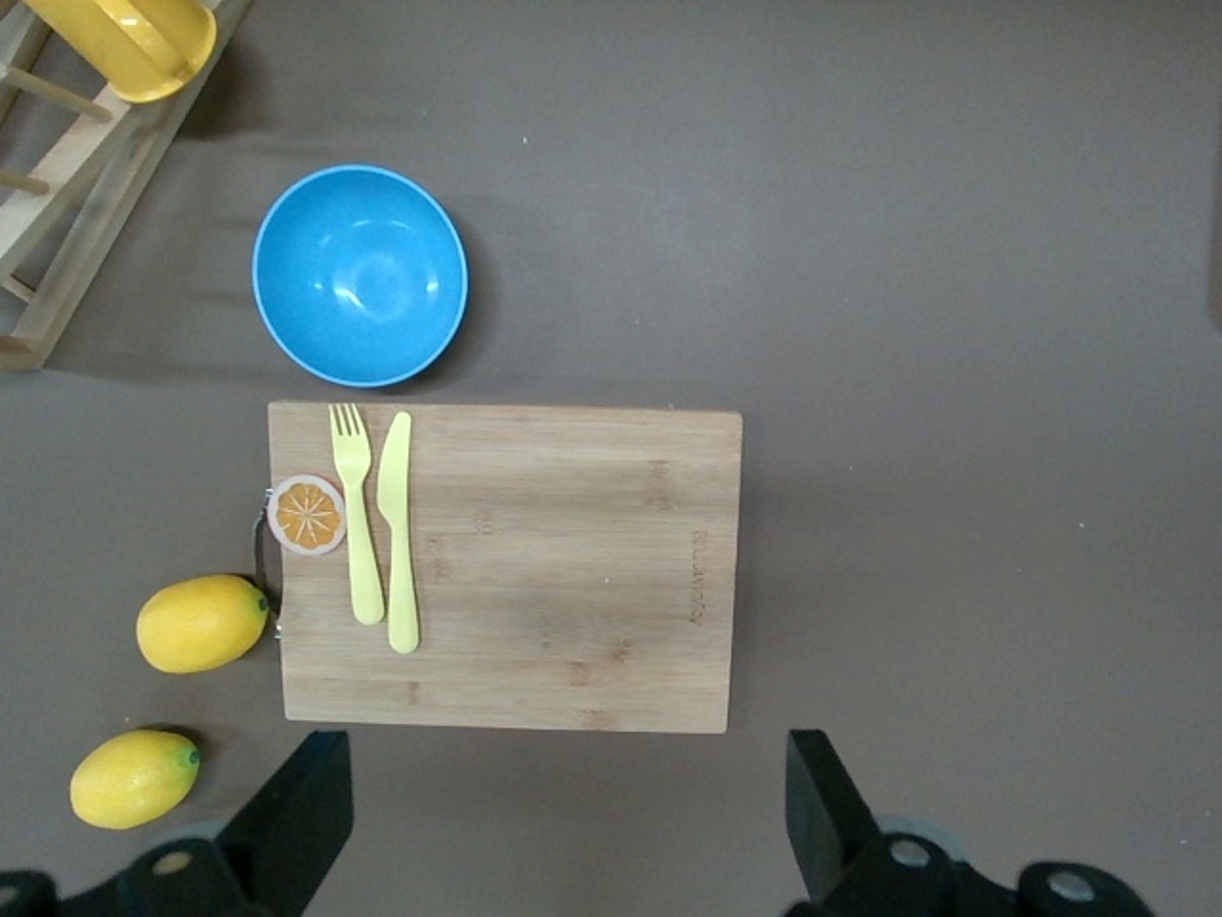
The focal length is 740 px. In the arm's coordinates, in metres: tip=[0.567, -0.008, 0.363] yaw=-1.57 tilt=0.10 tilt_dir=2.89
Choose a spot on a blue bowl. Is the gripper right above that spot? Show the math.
Blue bowl: at (358, 272)
Where the gripper would land: (615, 460)
Gap right in the image ≈ -0.170 m
Gap up in the image ≈ 0.131 m
Image right, in the arm's axes = (cos(yaw), sin(yaw)) = (cos(-1.57), sin(-1.57)) = (0.001, -1.000)
Image up, in the arm's axes = (-sin(yaw), cos(yaw)) = (1.000, 0.001)
Move = gap right × image right + gap up × image up = -0.170 × (0.001, -1.000) + 0.131 × (1.000, 0.001) = (0.131, 0.170) m
New position = tip + move = (0.567, -0.008) + (0.131, 0.170) = (0.698, 0.162) m
Distance to move = √(0.131² + 0.170²) = 0.215 m
Lined up (within 0.02 m)? 0.215 ≥ 0.02, so no
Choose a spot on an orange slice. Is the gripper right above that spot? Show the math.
Orange slice: at (308, 516)
Where the gripper would land: (615, 460)
Gap right in the image ≈ -0.216 m
Gap up in the image ≈ -0.035 m
Image right, in the arm's axes = (cos(yaw), sin(yaw)) = (cos(-1.57), sin(-1.57)) = (0.001, -1.000)
Image up, in the arm's axes = (-sin(yaw), cos(yaw)) = (1.000, 0.001)
Move = gap right × image right + gap up × image up = -0.216 × (0.001, -1.000) + (-0.035) × (1.000, 0.001) = (-0.035, 0.216) m
New position = tip + move = (0.567, -0.008) + (-0.035, 0.216) = (0.532, 0.208) m
Distance to move = √((-0.035)² + 0.216²) = 0.219 m
Lined up (within 0.02 m)? 0.219 ≥ 0.02, so no
